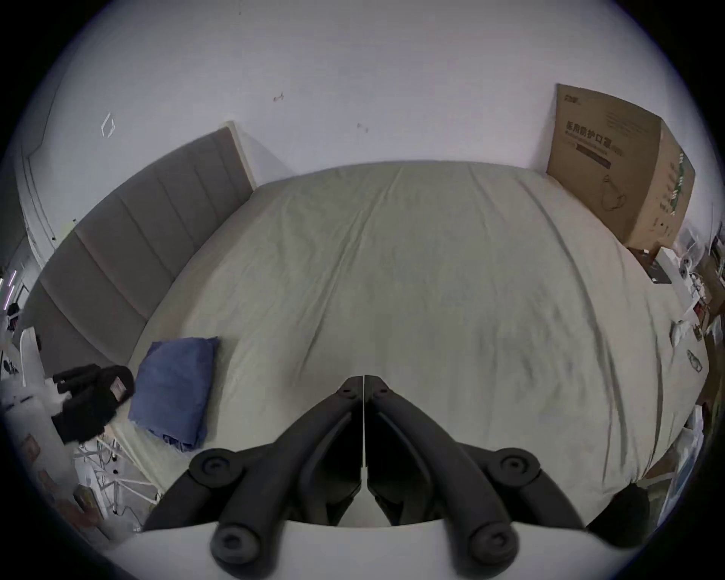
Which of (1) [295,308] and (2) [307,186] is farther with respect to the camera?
(2) [307,186]

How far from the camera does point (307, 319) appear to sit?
0.333 m

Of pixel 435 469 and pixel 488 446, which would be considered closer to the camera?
pixel 435 469

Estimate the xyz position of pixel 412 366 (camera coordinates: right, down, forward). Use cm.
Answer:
(6.5, 9.8, 25.9)

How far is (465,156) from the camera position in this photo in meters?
0.771

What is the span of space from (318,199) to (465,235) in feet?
1.497

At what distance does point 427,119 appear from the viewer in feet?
2.221

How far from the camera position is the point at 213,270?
48.4cm

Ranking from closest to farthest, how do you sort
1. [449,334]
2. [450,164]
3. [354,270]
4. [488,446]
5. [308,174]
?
[488,446], [449,334], [354,270], [450,164], [308,174]

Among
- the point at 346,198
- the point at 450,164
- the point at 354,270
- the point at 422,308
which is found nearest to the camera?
the point at 422,308

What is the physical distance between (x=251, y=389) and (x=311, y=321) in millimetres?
141

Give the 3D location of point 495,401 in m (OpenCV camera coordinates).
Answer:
(0.163, 0.136, 0.207)

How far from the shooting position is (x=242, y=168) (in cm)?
81.3

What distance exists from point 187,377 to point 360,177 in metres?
0.778

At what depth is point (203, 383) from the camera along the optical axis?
256 mm

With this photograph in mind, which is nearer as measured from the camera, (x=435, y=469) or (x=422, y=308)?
(x=435, y=469)

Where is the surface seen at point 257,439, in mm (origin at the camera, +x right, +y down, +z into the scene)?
(-137, 195, 214)

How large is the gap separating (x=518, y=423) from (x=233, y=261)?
0.651 metres

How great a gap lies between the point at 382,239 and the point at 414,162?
585 mm

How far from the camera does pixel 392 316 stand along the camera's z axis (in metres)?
0.314

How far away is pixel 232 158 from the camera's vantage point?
2.396ft

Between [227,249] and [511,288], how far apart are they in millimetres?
701

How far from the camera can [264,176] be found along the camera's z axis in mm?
911
